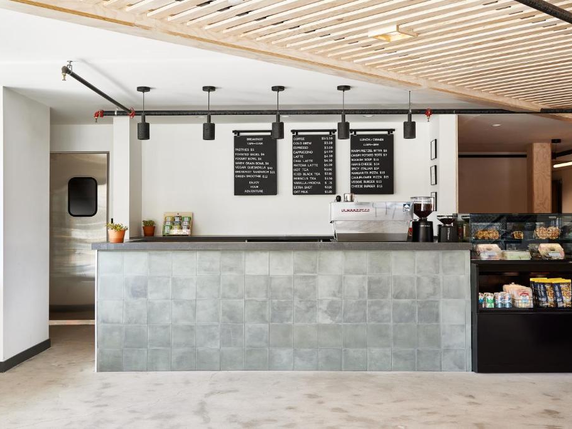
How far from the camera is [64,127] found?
6739 mm

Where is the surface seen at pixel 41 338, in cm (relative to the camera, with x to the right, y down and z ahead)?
(-253, 128, 534)

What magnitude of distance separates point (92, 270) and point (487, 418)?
5.17 meters

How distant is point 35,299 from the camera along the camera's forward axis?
5.23 meters

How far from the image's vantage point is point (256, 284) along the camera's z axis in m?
4.46

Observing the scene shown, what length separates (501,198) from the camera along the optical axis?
10081 millimetres

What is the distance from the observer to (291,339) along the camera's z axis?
445cm

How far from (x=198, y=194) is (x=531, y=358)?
4.18 meters

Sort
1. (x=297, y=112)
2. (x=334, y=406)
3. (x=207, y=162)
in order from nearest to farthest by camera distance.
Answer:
(x=334, y=406) → (x=297, y=112) → (x=207, y=162)

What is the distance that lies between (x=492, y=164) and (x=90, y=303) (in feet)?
25.3

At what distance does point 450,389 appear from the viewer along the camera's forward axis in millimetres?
3979

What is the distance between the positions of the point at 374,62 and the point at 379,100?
1472 millimetres

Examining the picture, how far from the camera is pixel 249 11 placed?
304 centimetres

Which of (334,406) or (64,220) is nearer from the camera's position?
(334,406)

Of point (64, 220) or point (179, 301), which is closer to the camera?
point (179, 301)

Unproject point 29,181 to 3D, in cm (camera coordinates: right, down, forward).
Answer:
(-255, -32, 512)

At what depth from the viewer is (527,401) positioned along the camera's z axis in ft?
12.1

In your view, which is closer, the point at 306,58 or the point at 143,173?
the point at 306,58

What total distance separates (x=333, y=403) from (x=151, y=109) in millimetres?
3867

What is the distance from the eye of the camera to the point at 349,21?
10.2 feet

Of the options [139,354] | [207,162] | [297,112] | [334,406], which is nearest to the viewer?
[334,406]

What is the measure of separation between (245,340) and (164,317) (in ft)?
2.40

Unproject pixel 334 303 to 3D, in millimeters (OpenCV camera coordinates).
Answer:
(424, 766, 4456)
